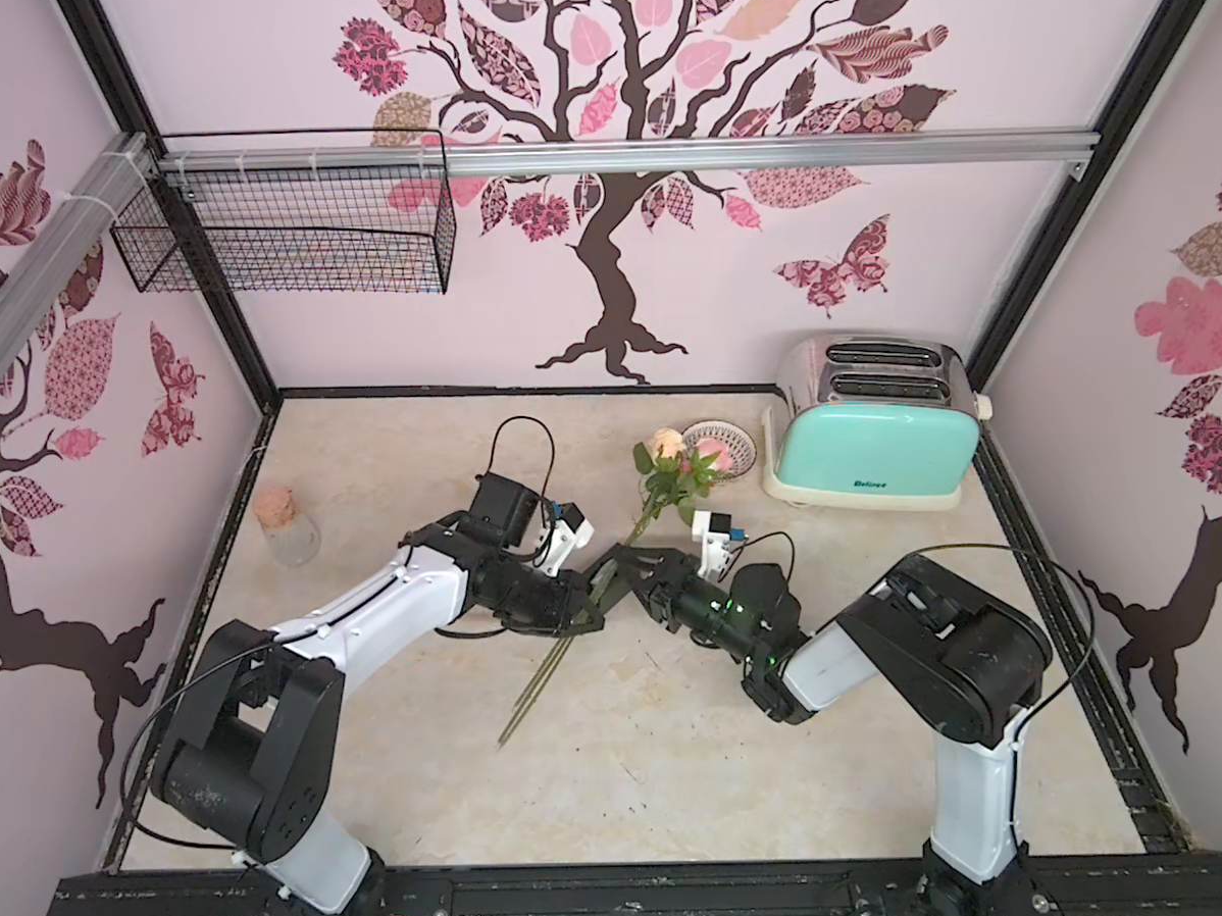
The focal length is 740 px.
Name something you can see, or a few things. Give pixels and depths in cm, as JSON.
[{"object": "mint green toaster", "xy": [857, 436], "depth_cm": 100.6}, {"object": "glass jar with cork", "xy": [293, 539], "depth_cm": 98.8}]
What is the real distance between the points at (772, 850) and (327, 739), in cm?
54.4
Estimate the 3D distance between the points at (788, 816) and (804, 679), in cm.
20.8
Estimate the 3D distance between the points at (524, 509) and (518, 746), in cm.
31.7
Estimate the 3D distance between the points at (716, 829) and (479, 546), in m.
0.430
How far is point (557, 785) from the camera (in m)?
0.841
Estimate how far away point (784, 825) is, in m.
0.812
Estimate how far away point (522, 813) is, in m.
0.826
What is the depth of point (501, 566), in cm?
69.8
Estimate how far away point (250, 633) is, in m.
0.481
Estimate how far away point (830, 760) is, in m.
0.860
